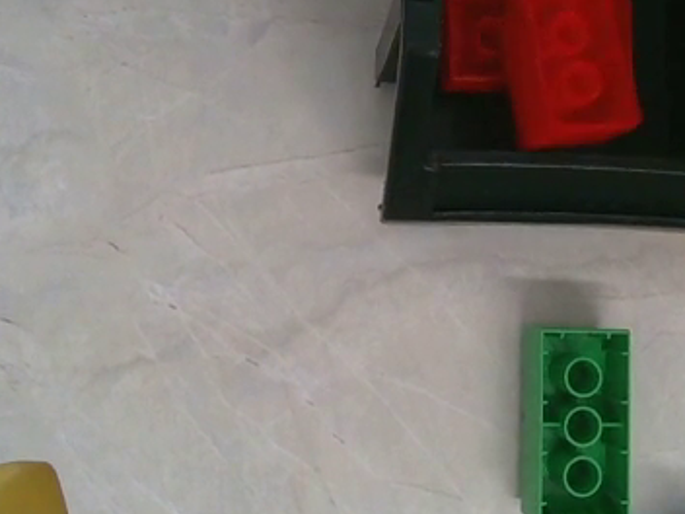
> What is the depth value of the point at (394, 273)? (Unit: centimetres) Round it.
27cm or so.
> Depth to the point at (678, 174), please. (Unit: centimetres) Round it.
Roughly 23cm from the viewpoint.
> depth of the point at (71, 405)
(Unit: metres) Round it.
About 0.26m from the camera.
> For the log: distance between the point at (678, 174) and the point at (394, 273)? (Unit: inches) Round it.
approx 4in
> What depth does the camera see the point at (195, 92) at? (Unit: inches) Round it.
10in, roughly.
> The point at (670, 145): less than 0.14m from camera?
No.
